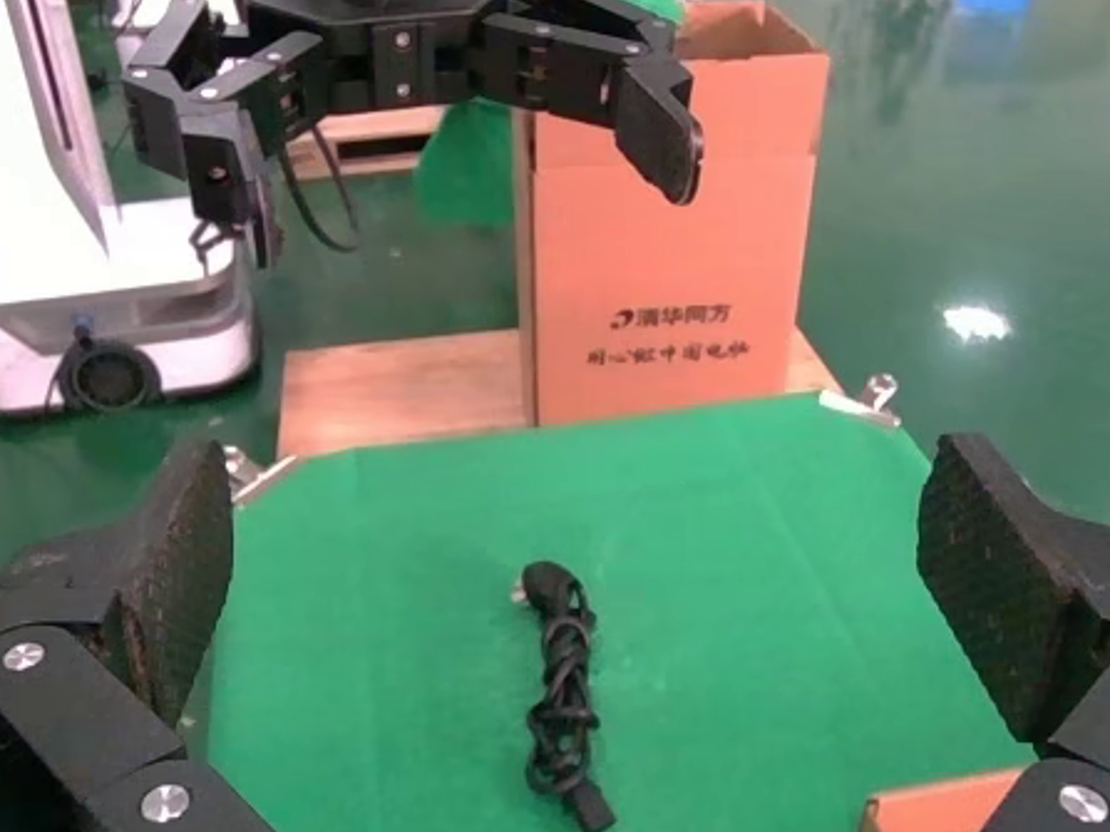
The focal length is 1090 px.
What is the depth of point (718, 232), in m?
1.516
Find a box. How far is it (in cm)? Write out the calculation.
Pixel: (656, 279)
Edges: (516, 215), (807, 208)
Apparent span = √((807 − 516)² + (215 − 208)²) = 291 px
True span ≈ 40.4 cm
Depth = focal length × true span / apparent span = 1090 × 40.4 / 291 = 151.3 cm
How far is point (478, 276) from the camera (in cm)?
268.4
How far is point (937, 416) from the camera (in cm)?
202.0
